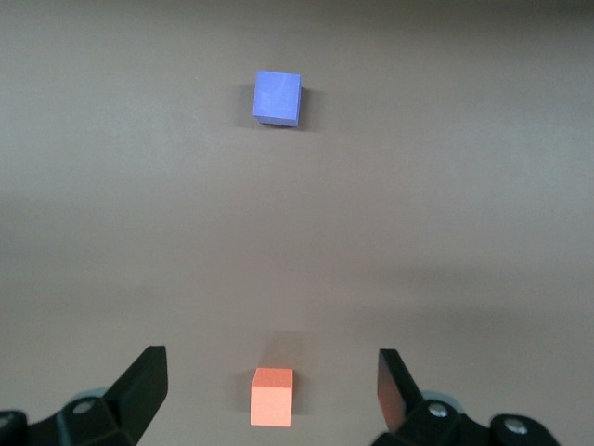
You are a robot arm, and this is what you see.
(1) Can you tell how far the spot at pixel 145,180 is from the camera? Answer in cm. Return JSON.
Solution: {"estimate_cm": 56.1}
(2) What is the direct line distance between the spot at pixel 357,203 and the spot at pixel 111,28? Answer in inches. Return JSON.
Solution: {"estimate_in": 18.0}
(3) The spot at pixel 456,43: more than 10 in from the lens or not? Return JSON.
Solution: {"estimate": true}
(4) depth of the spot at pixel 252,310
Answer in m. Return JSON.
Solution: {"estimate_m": 0.581}
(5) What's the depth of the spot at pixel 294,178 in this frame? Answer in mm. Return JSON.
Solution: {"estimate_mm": 555}
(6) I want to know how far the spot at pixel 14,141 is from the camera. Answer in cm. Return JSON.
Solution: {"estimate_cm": 55.8}
